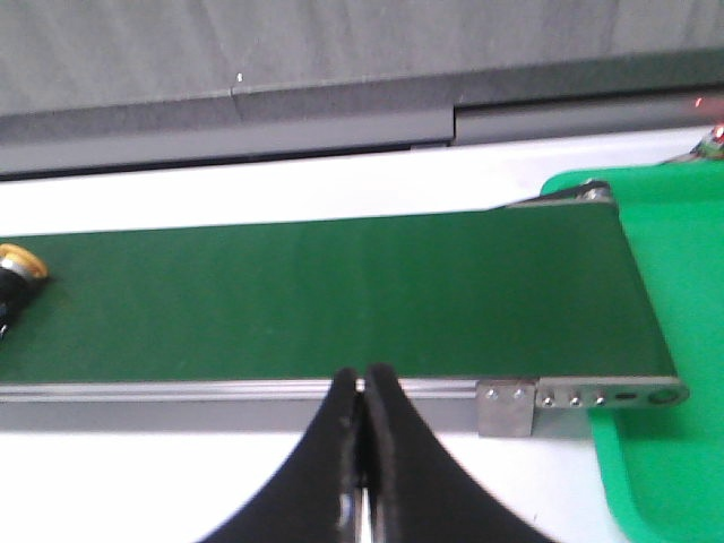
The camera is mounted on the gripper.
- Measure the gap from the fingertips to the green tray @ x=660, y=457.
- 30.7 centimetres
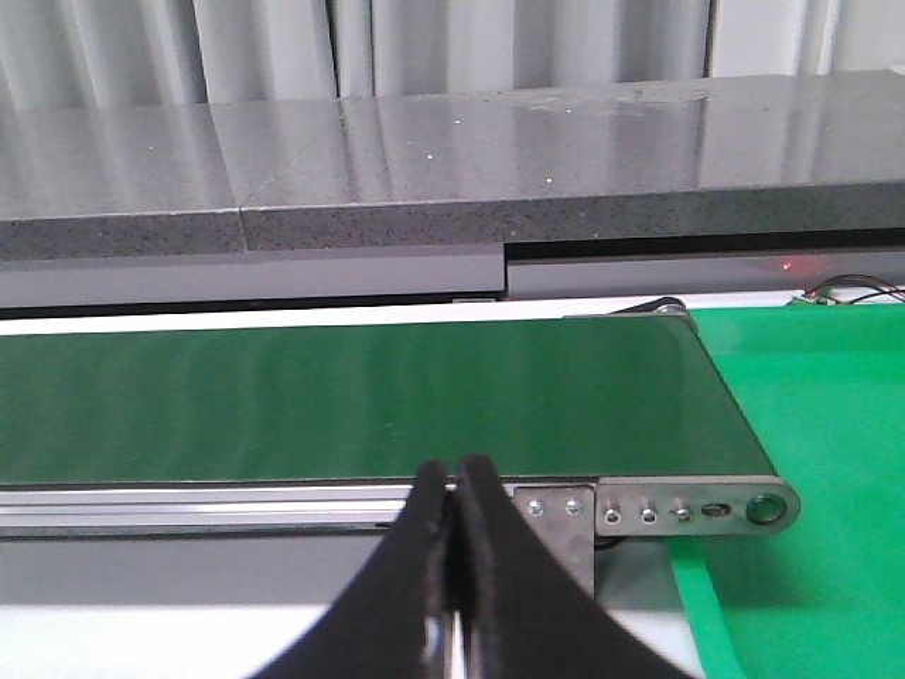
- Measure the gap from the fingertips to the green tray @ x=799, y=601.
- 26.5 centimetres
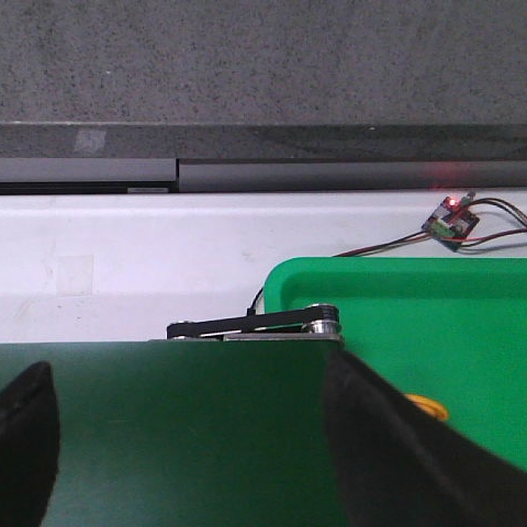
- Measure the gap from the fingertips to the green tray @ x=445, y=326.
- 37.3 centimetres
